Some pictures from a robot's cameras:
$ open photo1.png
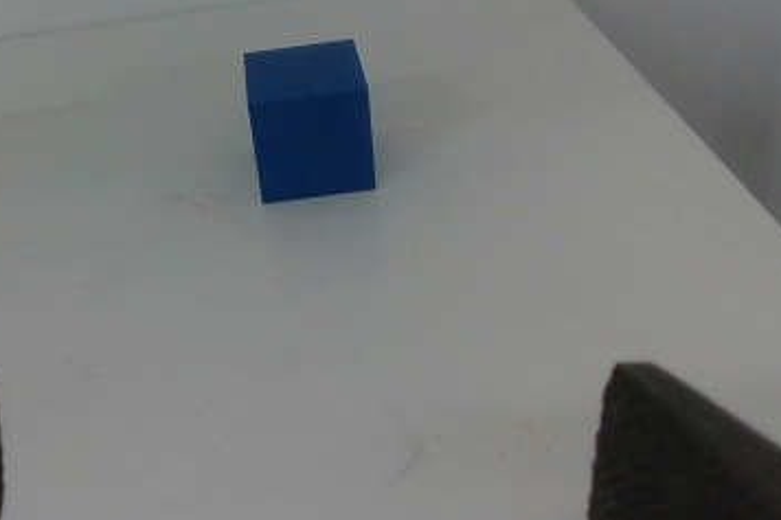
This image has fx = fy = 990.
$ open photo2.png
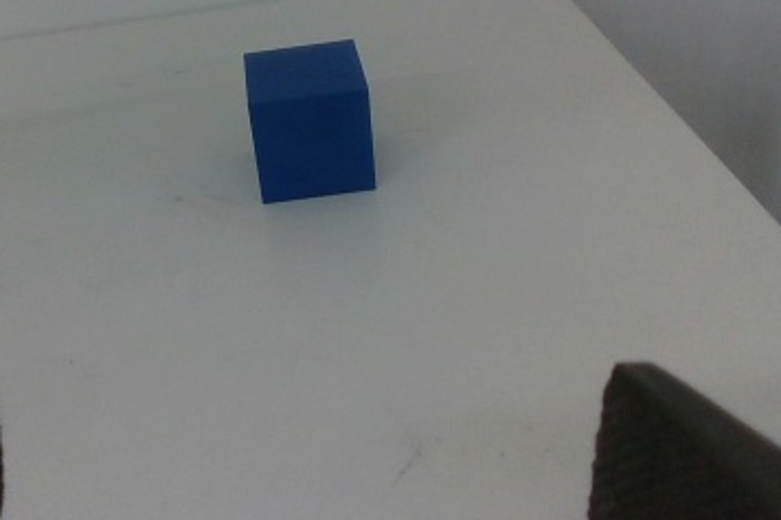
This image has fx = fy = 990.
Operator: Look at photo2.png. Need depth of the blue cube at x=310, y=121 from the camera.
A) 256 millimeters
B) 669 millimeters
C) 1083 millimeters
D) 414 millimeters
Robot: D) 414 millimeters
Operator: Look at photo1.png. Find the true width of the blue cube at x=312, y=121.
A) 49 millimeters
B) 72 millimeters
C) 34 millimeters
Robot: A) 49 millimeters
